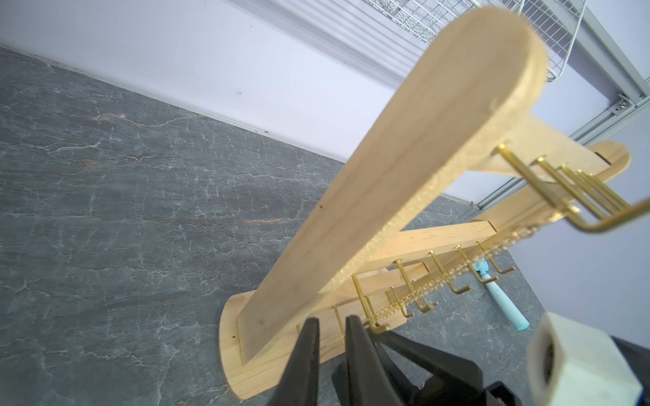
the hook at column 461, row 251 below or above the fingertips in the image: above
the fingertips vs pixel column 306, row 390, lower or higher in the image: higher
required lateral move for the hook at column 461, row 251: right
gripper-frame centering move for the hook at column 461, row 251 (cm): 11.6 to the right, 3.8 down
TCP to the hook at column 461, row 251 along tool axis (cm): 9.5
